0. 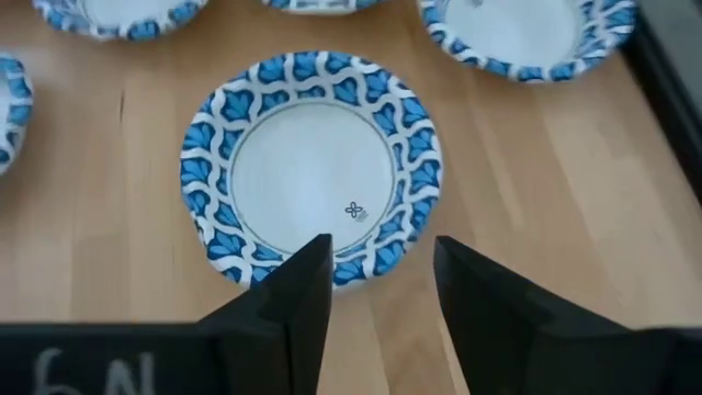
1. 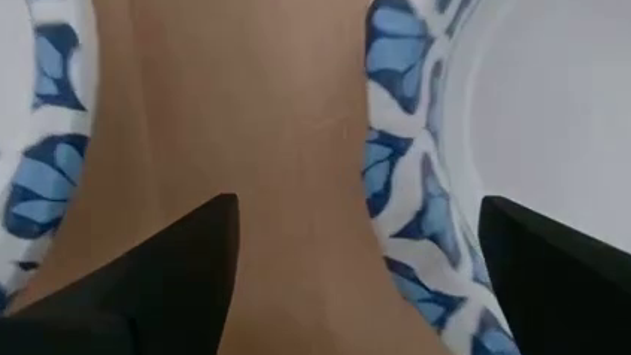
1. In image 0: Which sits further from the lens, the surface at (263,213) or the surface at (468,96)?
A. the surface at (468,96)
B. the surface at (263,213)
A
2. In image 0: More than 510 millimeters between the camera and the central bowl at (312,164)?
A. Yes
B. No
B
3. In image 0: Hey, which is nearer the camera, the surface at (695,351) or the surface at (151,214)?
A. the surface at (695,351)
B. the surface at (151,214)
A
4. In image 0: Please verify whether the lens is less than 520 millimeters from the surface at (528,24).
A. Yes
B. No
A
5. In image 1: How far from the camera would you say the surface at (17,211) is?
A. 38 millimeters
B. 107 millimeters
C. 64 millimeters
B
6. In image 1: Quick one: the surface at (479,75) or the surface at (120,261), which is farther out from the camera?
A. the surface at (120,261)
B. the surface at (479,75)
B
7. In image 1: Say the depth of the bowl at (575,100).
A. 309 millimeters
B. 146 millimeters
B
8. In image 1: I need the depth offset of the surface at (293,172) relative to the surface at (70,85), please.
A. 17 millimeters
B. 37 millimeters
B
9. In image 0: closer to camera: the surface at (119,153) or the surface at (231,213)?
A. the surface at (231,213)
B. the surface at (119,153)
A
